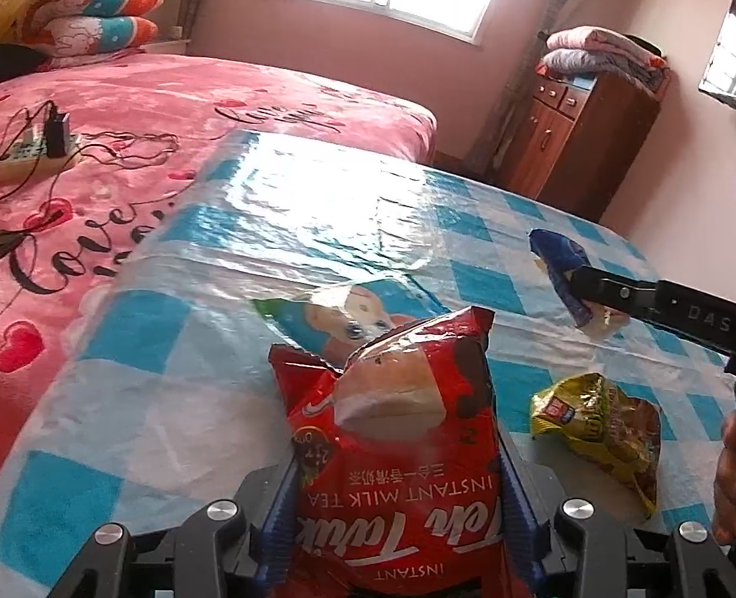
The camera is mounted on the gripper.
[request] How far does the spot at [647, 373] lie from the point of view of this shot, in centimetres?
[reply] 28 cm.
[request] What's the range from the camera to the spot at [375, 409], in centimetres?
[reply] 10 cm.
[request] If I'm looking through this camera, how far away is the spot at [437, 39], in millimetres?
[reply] 2129 mm.
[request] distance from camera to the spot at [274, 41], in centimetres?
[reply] 226 cm.
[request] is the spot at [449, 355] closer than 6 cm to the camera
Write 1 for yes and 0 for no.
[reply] 0
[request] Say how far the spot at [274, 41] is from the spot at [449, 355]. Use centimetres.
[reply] 285 cm.
